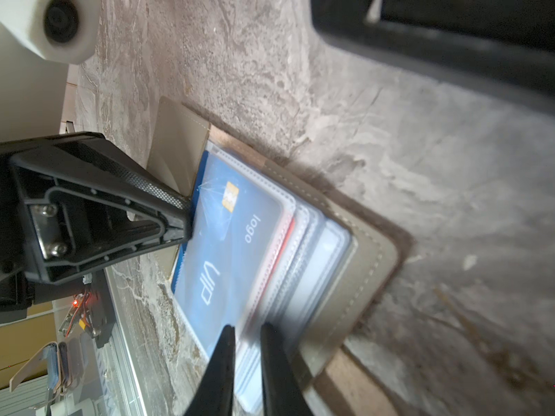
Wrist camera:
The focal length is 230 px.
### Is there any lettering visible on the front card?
Yes, there is.

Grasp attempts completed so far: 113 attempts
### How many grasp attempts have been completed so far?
113 attempts

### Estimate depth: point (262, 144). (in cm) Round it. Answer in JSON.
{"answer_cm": 11}

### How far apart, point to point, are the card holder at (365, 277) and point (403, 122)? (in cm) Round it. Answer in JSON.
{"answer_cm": 4}

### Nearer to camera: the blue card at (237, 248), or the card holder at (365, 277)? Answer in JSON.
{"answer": "card holder"}

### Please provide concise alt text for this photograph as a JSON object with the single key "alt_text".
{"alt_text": "An open card holder with clear plastic sleeves lying on a mottled grey surface between dark gripper parts."}

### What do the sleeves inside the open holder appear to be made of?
The sleeves appear to be made of clear, flexible plastic.

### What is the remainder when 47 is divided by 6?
The remainder is 5.

